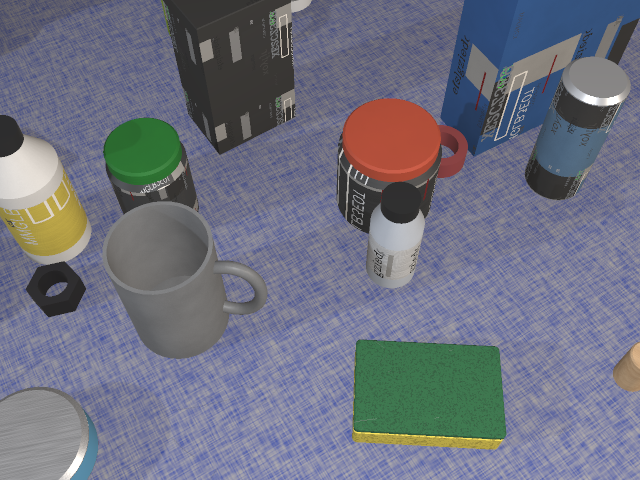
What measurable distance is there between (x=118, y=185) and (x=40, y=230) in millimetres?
75

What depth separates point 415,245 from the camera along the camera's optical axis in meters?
0.573

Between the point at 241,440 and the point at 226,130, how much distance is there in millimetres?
286

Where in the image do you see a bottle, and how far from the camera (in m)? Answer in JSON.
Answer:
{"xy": [395, 236], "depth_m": 0.558}

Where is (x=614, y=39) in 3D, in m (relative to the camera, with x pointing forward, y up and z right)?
(0.663, 0.183, 0.269)

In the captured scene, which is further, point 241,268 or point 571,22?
point 571,22

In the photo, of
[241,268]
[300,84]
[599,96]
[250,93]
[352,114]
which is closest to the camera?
[241,268]

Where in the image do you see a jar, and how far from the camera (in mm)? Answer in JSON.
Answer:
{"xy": [148, 165], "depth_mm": 570}

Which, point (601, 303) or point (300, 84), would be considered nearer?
point (601, 303)

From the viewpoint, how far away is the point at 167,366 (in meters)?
0.584

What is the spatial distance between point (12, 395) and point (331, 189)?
0.321m

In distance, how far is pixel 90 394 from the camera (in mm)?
571

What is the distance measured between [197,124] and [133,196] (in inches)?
6.05

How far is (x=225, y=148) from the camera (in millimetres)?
696

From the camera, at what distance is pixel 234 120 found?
2.211 feet

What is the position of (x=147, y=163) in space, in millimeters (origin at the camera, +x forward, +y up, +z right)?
(571, 60, -136)

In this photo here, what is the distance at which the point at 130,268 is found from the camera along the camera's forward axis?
0.568 metres

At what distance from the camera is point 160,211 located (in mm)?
541

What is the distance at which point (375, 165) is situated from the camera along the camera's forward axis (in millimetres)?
573
